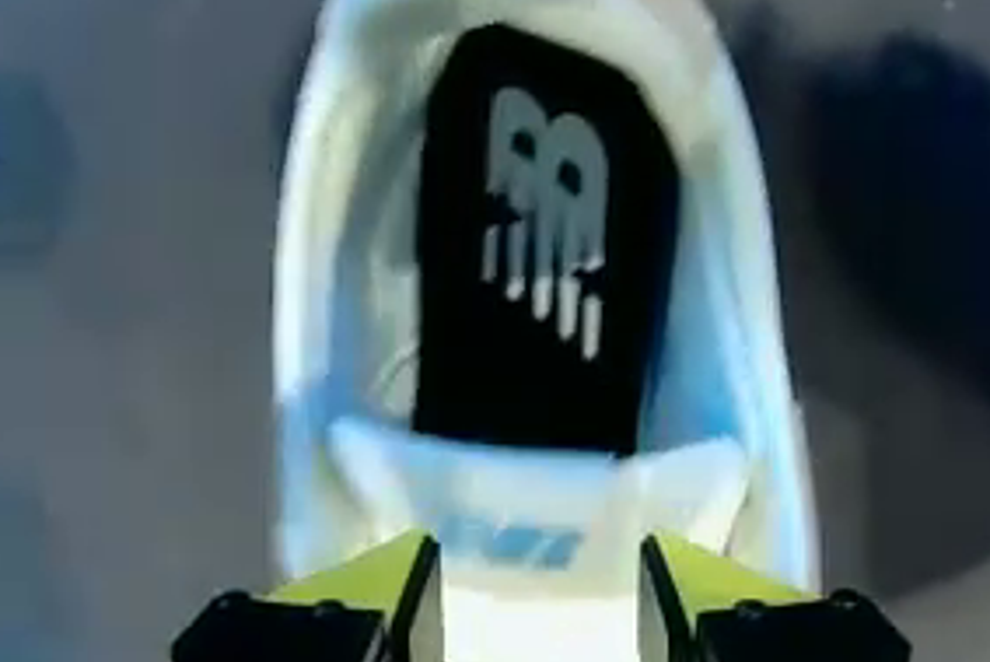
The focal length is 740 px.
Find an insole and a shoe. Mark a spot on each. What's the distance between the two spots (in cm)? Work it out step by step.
Insole: pixel (543, 173), depth ≈ 16.2 cm
Shoe: pixel (529, 359), depth ≈ 17.0 cm
Offset across the image ≈ 4.2 cm
Depth offset = 17.0 − 16.2 = 0.8 cm
Distance = √(offset across the image² + depth offset²) = √(4.2² + 0.8²) = 4.3 cm
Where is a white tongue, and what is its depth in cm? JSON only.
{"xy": [522, 516], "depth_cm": 12.6}
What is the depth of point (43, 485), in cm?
23.0
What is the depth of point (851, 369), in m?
0.21
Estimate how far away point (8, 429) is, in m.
0.23
